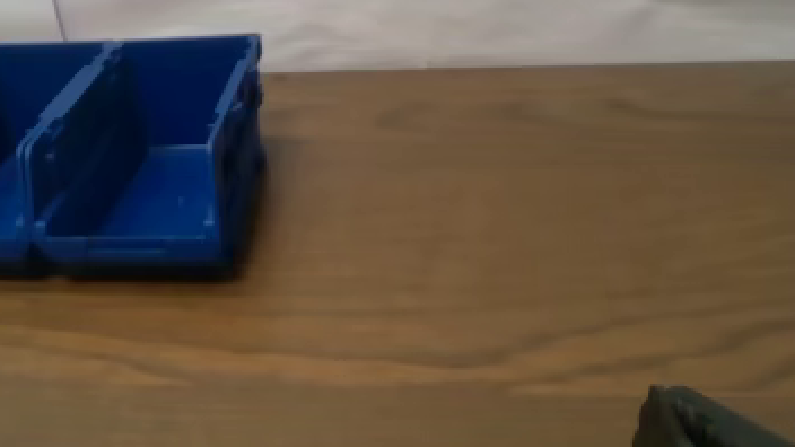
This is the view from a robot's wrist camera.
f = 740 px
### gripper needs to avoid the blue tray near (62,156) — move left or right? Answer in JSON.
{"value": "right"}

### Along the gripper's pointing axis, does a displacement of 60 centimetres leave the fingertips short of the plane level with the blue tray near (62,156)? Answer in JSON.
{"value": false}

